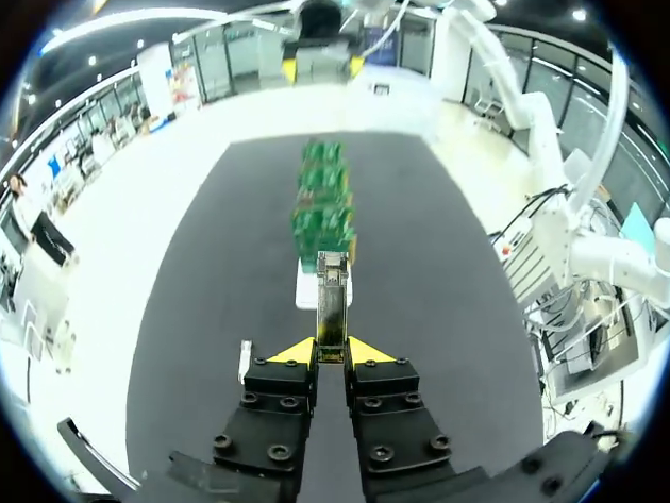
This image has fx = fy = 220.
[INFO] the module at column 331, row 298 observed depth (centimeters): 12
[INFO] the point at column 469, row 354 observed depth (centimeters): 26
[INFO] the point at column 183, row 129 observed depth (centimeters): 324
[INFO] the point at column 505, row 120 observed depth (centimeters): 323
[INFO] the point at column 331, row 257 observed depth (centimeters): 12
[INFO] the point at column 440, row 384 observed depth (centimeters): 23
